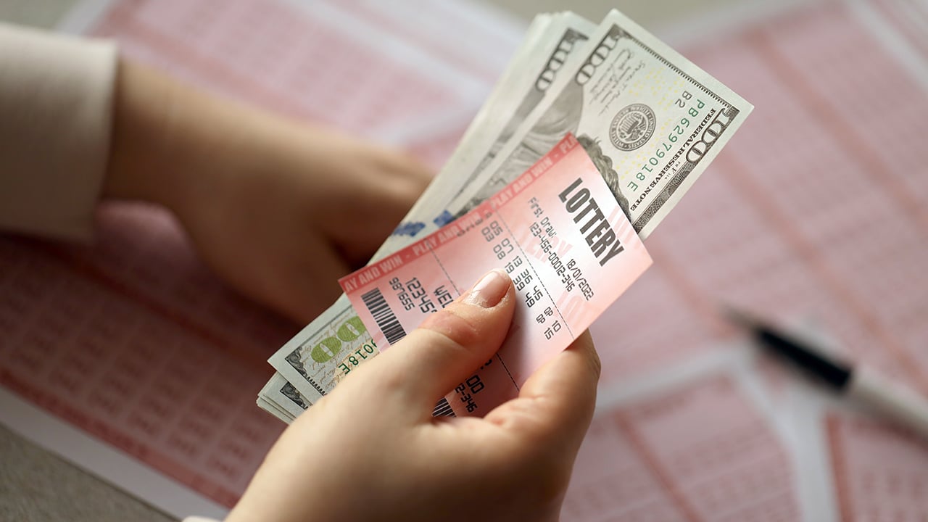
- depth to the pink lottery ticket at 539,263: 273 mm
